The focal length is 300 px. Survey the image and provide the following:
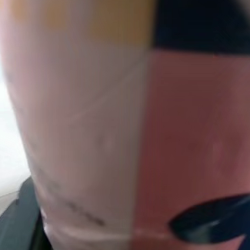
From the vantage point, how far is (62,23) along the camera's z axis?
0.142 feet

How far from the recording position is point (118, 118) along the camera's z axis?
0.153 ft

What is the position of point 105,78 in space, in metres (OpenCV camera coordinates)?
(-0.003, -0.007, 0.045)

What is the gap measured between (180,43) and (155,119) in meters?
0.011

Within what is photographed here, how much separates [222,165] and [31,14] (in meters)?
0.038

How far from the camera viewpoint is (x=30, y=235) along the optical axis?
0.196 feet

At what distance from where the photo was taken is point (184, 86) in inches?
1.73

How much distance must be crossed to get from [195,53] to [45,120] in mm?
27

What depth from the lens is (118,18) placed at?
0.135ft

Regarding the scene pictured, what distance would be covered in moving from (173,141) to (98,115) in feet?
0.040

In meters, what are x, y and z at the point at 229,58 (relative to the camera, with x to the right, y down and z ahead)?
(0.014, -0.009, 0.043)

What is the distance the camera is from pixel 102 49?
0.141ft

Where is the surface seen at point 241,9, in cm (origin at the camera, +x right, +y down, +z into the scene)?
(1.5, -1.5, 4.1)

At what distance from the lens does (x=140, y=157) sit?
0.161 feet

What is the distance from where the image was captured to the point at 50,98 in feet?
0.161

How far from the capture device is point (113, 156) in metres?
0.050
